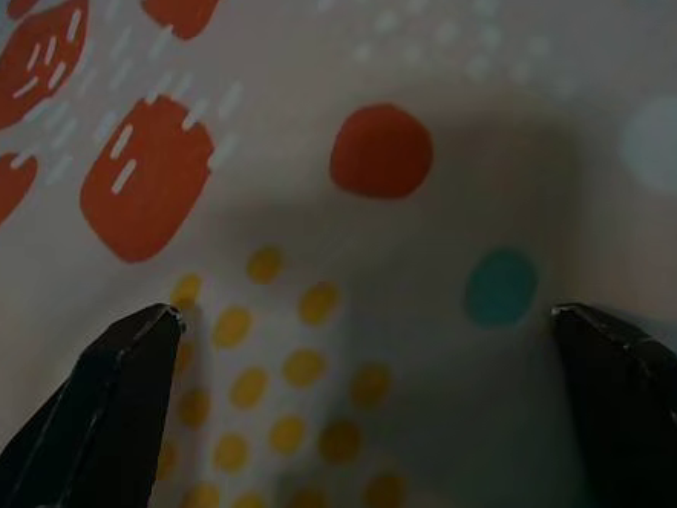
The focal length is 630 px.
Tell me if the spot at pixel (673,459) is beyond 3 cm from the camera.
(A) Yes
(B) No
(A) Yes
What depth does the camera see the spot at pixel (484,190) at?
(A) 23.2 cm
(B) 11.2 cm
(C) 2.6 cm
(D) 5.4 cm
(B) 11.2 cm
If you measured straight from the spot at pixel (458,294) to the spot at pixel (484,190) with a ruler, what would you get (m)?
0.019 m.
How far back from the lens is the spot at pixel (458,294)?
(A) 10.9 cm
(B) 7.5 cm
(A) 10.9 cm
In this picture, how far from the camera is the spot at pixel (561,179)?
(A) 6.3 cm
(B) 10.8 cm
(B) 10.8 cm
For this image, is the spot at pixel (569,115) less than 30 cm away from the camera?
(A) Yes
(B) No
(A) Yes
